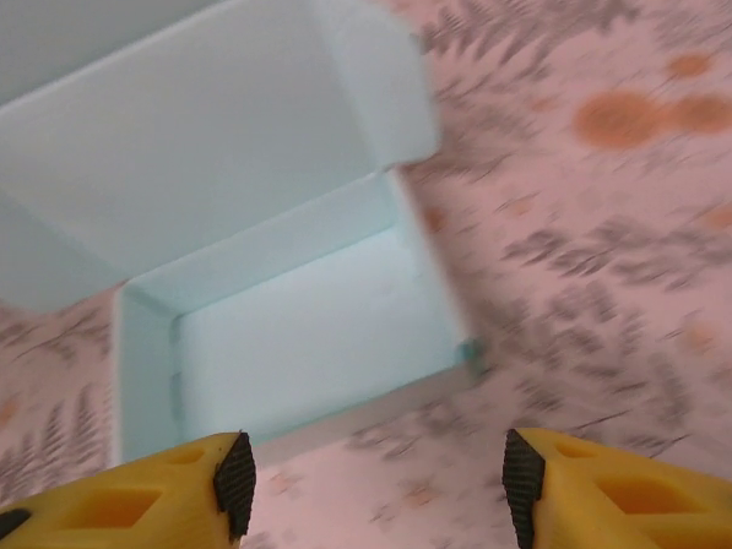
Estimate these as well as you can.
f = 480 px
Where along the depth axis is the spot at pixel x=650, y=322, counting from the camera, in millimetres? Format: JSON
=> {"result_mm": 202}
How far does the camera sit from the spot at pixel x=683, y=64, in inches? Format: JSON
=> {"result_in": 10.5}
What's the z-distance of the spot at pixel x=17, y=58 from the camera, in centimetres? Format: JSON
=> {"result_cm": 15.4}
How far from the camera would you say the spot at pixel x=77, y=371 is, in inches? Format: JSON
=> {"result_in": 11.0}
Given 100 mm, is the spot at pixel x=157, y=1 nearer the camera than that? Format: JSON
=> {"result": false}
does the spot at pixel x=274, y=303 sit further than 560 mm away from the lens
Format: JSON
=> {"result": false}
